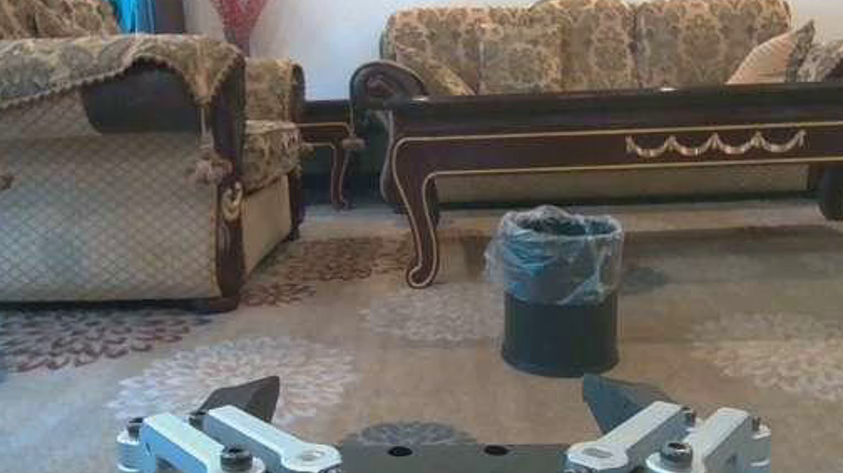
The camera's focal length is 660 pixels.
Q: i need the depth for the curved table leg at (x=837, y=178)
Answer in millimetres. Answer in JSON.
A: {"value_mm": 2381}
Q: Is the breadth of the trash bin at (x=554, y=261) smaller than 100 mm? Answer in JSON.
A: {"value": false}
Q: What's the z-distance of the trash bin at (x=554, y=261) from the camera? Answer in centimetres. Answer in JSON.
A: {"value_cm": 116.5}
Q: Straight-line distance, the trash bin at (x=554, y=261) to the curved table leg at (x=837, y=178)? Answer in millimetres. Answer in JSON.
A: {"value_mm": 1811}
